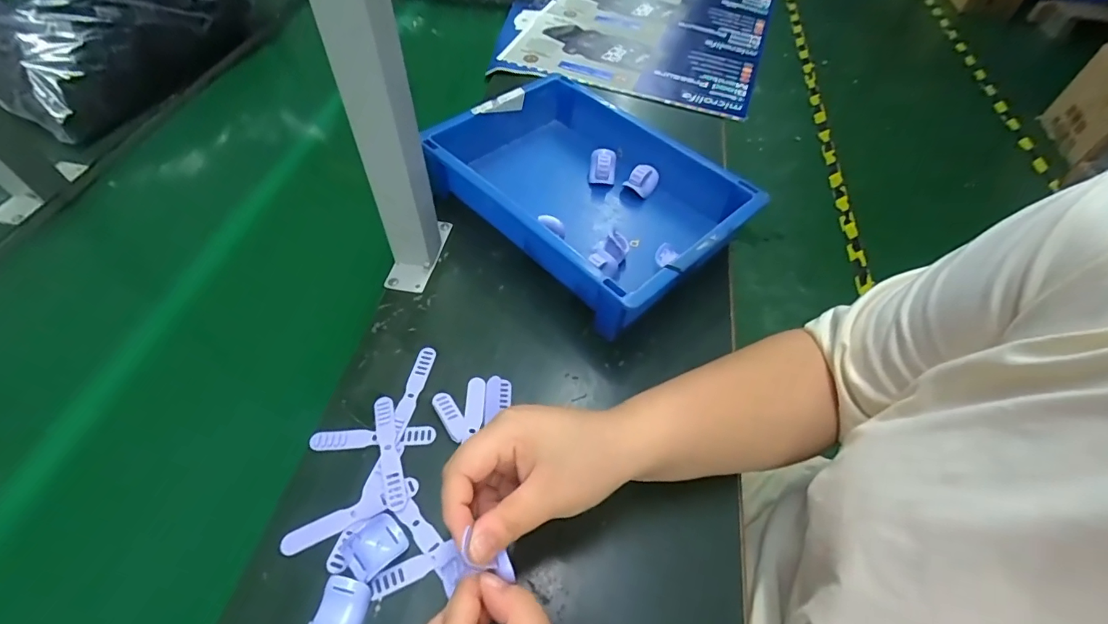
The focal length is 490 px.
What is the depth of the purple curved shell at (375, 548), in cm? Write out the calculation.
Endpoints: (348, 568), (399, 525)
Physical span ≈ 4.5 cm
Span in the image = √((399 - 348)² + (568 - 525)²) = 67 px
Distance from the camera = focal length · physical span / span in the image = 490 · 4.5 / 67 = 32.9 cm
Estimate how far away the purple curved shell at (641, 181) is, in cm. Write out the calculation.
Endpoints: (653, 167), (635, 193)
Physical span ≈ 3.5 cm
Span in the image = √((653 - 635)² + (193 - 167)²) = 32 px
Distance from the camera = focal length · physical span / span in the image = 490 · 3.5 / 32 = 53.6 cm
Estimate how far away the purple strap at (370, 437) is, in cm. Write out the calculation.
Endpoints: (309, 442), (436, 436)
Physical span ≈ 9.8 cm
Span in the image = √((436 - 309)² + (442 - 436)²) = 127 px
Distance from the camera = focal length · physical span / span in the image = 490 · 9.8 / 127 = 37.8 cm
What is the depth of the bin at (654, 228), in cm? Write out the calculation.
Endpoints: (442, 121), (655, 304)
Physical span ≈ 29.5 cm
Span in the image = √((655 - 442)² + (304 - 121)²) = 281 px
Distance from the camera = focal length · physical span / span in the image = 490 · 29.5 / 281 = 51.4 cm
